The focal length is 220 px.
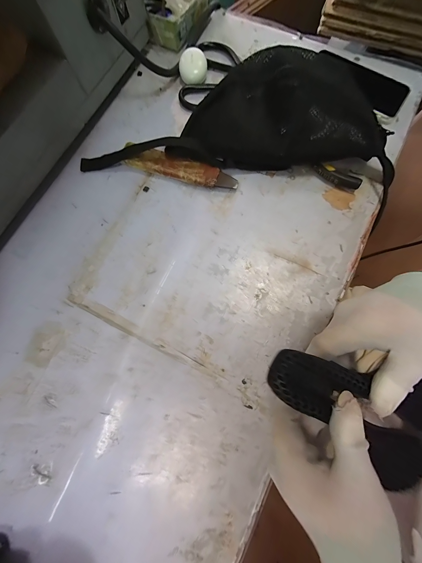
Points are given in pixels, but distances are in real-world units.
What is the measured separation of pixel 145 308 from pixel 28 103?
32.1 centimetres

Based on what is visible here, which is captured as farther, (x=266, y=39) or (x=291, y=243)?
(x=266, y=39)

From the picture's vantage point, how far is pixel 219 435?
0.881ft

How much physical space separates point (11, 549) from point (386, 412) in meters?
0.407

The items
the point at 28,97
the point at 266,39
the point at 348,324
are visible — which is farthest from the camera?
the point at 266,39

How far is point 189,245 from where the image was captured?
1.064 ft

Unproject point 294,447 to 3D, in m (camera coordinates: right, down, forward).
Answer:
(0.066, 0.130, 0.176)

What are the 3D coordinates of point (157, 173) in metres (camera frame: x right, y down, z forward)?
(-0.083, -0.167, 0.346)

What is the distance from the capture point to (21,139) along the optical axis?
12.47 inches

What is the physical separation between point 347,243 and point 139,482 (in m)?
0.401

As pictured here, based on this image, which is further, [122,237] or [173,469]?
[122,237]

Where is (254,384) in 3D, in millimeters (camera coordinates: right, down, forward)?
(55, 129, 281)

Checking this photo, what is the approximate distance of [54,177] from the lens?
364 mm

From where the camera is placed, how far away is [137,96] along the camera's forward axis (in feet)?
1.289

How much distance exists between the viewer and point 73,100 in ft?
1.084

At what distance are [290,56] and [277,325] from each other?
0.338 m

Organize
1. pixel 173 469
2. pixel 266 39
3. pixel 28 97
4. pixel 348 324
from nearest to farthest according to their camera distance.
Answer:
pixel 348 324 → pixel 173 469 → pixel 28 97 → pixel 266 39

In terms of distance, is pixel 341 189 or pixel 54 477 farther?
pixel 341 189

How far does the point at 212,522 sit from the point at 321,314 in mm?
270

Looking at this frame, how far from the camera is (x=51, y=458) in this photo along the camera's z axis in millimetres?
269

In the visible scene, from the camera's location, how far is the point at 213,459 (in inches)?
10.36

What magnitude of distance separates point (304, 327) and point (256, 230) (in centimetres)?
14.8

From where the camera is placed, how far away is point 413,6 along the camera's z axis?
0.334 metres
